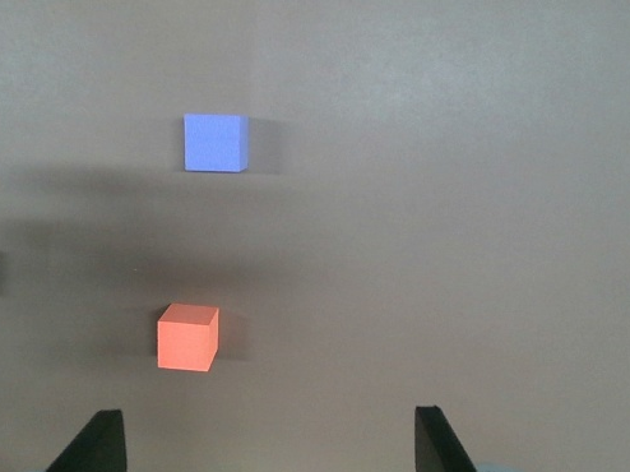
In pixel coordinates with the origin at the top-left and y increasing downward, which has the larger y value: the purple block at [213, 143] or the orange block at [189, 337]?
the orange block
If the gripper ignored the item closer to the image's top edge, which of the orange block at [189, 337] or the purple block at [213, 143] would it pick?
the orange block
